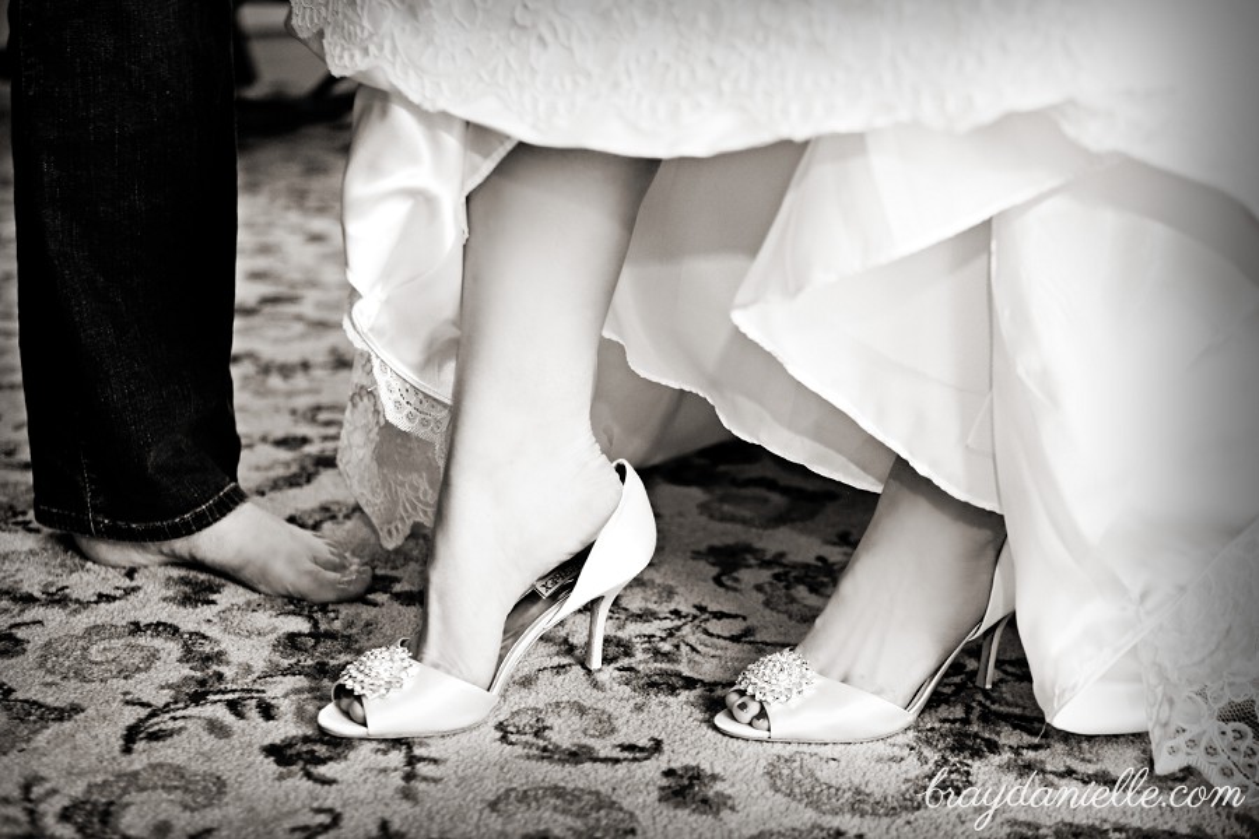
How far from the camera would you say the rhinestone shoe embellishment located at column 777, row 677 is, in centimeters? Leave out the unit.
117
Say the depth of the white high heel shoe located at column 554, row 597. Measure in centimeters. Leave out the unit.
122
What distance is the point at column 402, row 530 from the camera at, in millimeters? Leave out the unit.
1384
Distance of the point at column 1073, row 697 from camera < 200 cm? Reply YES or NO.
YES
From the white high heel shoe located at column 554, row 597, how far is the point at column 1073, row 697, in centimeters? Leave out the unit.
31
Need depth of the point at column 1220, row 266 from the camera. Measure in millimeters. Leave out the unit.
1112
